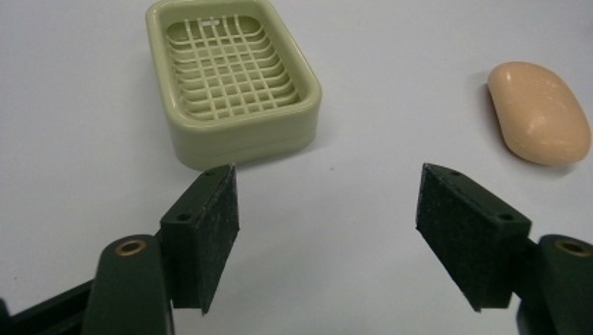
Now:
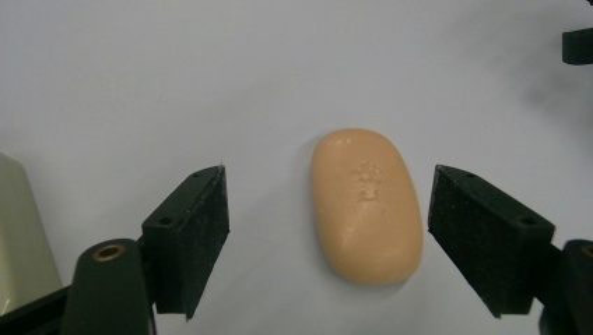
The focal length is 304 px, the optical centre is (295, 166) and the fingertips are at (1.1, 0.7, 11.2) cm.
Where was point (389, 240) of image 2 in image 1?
[568, 128]
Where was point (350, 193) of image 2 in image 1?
[535, 94]
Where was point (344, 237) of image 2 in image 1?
[531, 123]
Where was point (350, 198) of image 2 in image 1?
[535, 97]
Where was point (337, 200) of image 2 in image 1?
[524, 97]
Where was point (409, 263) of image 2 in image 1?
[580, 149]
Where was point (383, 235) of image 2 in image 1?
[564, 124]
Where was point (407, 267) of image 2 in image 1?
[578, 152]
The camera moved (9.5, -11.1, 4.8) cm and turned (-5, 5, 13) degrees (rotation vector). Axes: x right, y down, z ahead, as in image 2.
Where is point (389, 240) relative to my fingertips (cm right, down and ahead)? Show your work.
In image 1: (568, 128)
Lens distortion: small
Without the rotation = (568, 128) rotated by (5, -5, -13) degrees = (512, 49)
Shift in y = 49 - 240 = -191 px
Pixels from centre = 49 - 166 = -117 px
Depth = (focal length * move down - pixels from centre * move ahead) / shift = (304 * (-11.1) - (-117) * 4.8) / (-191) = (-3374.4 - (-561.6)) / (-191) = -2812.8 / (-191) = 14.7 cm
Right of the camera = (x - centre x) * depth / focal length = (389 - 295) * 14.7 / 304 = 4.5 cm
Down from the camera = (y - centre y) * depth / focal length = (240 - 166) * 14.7 / 304 = 3.6 cm
From the fingertips = (right, down, depth) - fingertips = (4.5, 3.6, 14.7) - (1.1, 0.7, 11.2) = (3.4, 2.9, 3.5) cm
Between the fingers? no
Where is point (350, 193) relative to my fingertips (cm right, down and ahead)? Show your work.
In image 1: (535, 94)
Lens distortion: small
Without the rotation = (535, 94) rotated by (5, -5, -13) degrees = (477, 22)
Shift in y = 22 - 193 = -171 px
Pixels from centre = 22 - 166 = -144 px
Depth = (focal length * move down - pixels from centre * move ahead) / shift = (304 * (-11.1) - (-144) * 4.8) / (-171) = (-3374.4 - (-691.2)) / (-171) = -2683.2 / (-171) = 15.7 cm
Right of the camera = (x - centre x) * depth / focal length = (350 - 295) * 15.7 / 304 = 2.8 cm
Down from the camera = (y - centre y) * depth / focal length = (193 - 166) * 15.7 / 304 = 1.4 cm
From the fingertips = (right, down, depth) - fingertips = (2.8, 1.4, 15.7) - (1.1, 0.7, 11.2) = (1.7, 0.7, 4.5) cm
Between the fingers? no
